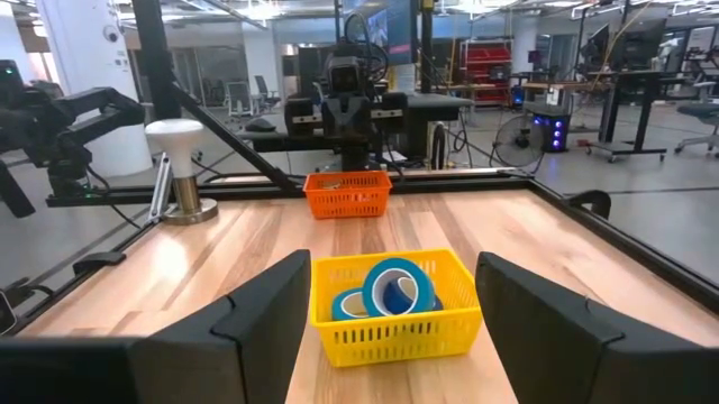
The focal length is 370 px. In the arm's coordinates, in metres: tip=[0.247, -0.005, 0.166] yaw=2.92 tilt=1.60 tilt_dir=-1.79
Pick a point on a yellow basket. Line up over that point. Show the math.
Yellow basket: pixel (375, 340)
Going straight down, the gripper lands: below the picture
Offset right in the picture ≈ -0.003 m
Offset up in the picture ≈ 0.153 m
Picture right, in the arm's axes = (cos(yaw), sin(yaw)) = (cos(2.92), sin(2.92)) = (-0.976, 0.220)
Picture up, in the arm's axes = (-sin(yaw), cos(yaw)) = (-0.220, -0.976)
Move = offset right × picture right + offset up × picture up = -0.003 × (-0.976, 0.220) + 0.153 × (-0.220, -0.976) = (-0.031, -0.150) m
Goal = tip + move = (0.247, -0.005) + (-0.031, -0.150) = (0.216, -0.155) m
Distance to move = √((-0.031)² + (-0.150)²) = 0.153 m
Lined up before the move (within 0.02 m)? 0.153 ≥ 0.02, so no
